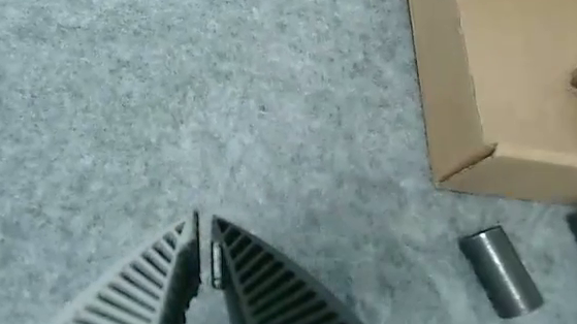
(1) Is the loose sleeve at (x=501, y=271) more than 3.6 cm in width?
Solution: nope
(2) distance camera the loose sleeve at (x=501, y=271)
Give it in cm. No need to be exact. Reply in plain English.
Solution: The camera is 18 cm from the loose sleeve at (x=501, y=271).
